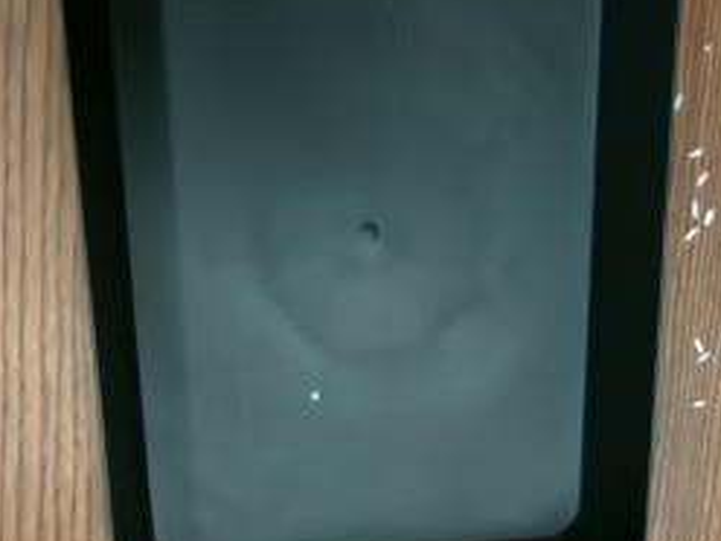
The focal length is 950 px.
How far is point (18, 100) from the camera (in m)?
0.306
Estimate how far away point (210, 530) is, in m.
0.354
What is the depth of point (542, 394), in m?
0.362
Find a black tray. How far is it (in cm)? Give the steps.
Location: (373, 13)
Edges: (88, 241), (661, 241)
Size in pixels = 661 - 88 = 573 px
True size ≈ 20.6 cm
Distance from the camera = focal length × true size / size in pixels = 950 × 20.6 / 573 = 34.2 cm
